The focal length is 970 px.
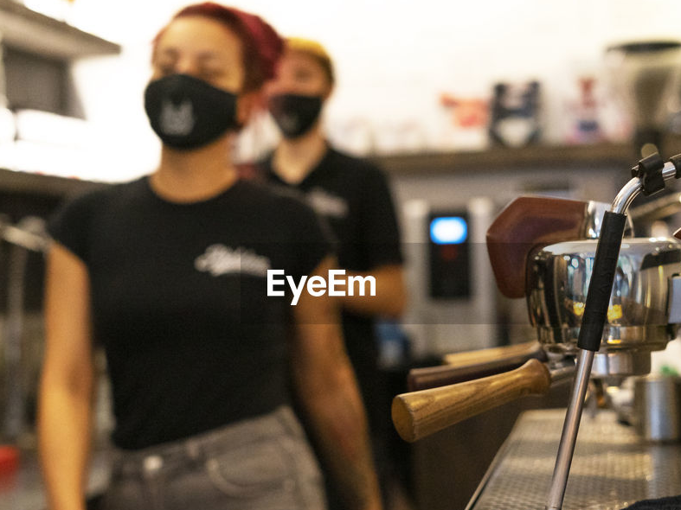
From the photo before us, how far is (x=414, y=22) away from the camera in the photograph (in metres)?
3.26

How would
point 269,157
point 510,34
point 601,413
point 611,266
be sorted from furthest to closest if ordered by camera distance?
1. point 510,34
2. point 269,157
3. point 601,413
4. point 611,266

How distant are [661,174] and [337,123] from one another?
2745 mm

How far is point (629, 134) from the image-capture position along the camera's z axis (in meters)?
2.93

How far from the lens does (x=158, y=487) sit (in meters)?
1.29

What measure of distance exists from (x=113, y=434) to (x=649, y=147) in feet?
5.58

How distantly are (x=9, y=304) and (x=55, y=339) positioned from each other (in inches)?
61.4

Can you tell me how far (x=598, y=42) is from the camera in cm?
314

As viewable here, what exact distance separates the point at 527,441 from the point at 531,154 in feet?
7.55

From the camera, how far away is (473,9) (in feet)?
10.6

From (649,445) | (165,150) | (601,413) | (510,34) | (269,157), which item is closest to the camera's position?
(649,445)

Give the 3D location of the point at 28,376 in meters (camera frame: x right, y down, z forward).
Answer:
(-0.86, 0.34, 2.74)

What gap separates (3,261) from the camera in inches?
111

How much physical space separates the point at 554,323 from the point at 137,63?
8.90 feet

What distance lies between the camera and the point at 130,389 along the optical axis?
1.33 metres

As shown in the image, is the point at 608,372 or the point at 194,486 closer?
the point at 608,372

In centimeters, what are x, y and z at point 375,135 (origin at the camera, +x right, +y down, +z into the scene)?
(12, -40, 320)

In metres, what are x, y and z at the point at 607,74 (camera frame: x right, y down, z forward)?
(0.85, -0.58, 3.05)

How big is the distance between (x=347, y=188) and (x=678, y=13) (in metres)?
1.67

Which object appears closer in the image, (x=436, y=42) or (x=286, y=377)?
(x=286, y=377)

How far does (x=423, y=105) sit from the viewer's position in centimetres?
323

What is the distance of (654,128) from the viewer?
2778 millimetres

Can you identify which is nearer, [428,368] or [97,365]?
[428,368]
